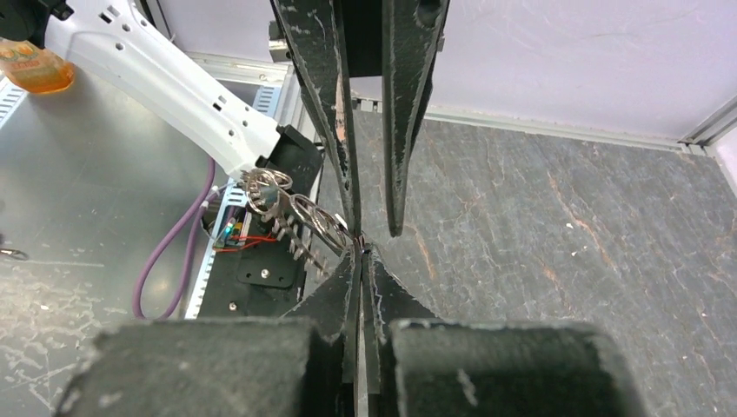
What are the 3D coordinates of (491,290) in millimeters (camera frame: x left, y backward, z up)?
(-166, -498, -107)

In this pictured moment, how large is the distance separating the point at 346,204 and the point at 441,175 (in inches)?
18.35

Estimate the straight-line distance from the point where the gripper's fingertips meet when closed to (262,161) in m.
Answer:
0.259

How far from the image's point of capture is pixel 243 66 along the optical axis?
66.0 centimetres

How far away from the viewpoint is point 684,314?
0.510 metres

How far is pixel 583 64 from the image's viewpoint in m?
0.628

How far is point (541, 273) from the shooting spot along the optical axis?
0.519m

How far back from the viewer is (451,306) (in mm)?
480

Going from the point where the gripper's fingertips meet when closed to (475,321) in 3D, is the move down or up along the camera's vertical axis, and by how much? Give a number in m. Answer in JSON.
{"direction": "down", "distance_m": 0.124}

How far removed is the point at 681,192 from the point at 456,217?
1.338 feet

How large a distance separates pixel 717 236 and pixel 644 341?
25.2cm

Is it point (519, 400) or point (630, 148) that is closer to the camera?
point (519, 400)

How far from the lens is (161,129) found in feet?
1.861

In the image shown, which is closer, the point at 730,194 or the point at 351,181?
the point at 351,181

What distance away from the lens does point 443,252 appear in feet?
1.699

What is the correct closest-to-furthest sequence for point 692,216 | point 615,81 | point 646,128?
point 692,216 → point 615,81 → point 646,128

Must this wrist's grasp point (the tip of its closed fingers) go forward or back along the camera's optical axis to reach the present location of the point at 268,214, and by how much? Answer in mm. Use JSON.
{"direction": "forward", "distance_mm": 265}

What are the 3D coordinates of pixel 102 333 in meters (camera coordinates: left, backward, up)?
(0.295, -0.415, -0.138)

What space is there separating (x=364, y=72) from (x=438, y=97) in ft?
1.882

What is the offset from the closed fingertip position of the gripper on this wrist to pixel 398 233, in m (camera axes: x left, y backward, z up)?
(-0.014, -0.001, 0.007)

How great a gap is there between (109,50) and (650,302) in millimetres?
687

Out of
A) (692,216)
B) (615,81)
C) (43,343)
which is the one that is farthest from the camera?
(615,81)

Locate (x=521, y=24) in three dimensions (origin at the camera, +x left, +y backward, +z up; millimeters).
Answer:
(-239, -577, 286)

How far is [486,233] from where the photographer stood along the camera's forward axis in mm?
542

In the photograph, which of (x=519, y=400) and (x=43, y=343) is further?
(x=43, y=343)

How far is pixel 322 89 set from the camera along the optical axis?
12.5 cm

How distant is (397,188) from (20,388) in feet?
1.563
